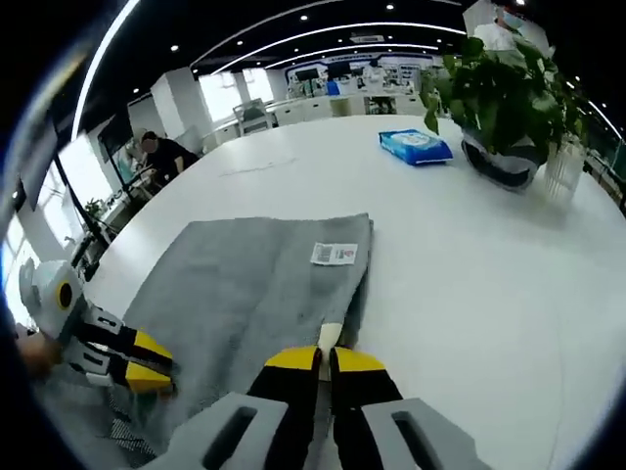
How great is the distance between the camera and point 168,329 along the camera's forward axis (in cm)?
19.0

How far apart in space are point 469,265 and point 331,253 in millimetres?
155

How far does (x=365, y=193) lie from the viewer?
0.31 meters

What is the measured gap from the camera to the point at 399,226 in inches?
9.53

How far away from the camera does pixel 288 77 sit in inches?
163.33

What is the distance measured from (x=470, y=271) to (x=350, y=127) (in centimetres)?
68.1

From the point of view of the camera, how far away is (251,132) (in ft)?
7.54

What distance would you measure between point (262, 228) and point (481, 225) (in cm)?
30.9

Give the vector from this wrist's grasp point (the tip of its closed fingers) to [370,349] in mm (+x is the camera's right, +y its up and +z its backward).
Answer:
(28, -26, -21)

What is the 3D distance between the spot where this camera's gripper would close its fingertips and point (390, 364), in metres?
0.06

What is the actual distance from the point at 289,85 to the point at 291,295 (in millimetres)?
5859

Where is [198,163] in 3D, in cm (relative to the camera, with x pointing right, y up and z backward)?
(-65.3, 45.1, -88.6)

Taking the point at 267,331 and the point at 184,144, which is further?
the point at 184,144

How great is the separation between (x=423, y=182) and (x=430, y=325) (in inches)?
9.85

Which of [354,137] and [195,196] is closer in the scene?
[195,196]

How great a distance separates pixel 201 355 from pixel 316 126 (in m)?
0.89

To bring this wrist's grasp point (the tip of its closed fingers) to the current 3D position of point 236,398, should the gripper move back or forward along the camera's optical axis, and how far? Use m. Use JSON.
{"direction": "back", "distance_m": 0.076}

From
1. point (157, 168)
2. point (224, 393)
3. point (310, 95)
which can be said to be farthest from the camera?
point (310, 95)

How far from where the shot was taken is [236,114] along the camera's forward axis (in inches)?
83.94

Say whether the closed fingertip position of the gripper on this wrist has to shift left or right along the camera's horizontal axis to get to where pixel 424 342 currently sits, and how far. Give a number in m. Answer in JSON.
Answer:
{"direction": "right", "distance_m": 0.073}

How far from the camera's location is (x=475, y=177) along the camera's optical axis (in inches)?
11.65

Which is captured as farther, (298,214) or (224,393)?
(298,214)

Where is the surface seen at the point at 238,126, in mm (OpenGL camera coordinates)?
(-1161, 1699, -2360)

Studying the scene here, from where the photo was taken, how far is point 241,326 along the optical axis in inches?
7.20

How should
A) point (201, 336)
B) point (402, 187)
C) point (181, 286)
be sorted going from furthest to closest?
1. point (402, 187)
2. point (181, 286)
3. point (201, 336)

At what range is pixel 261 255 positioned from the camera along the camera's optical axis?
0.25 metres

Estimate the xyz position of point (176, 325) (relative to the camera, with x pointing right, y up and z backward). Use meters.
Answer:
(-0.176, -0.095, -0.194)
